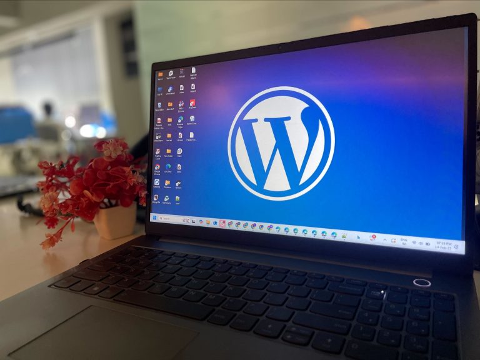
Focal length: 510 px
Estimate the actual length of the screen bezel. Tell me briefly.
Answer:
Estimated 30.5 cm.
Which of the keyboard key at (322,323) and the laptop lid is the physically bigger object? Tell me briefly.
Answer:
That would be the laptop lid.
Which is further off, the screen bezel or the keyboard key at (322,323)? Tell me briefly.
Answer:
The screen bezel, I'd say.
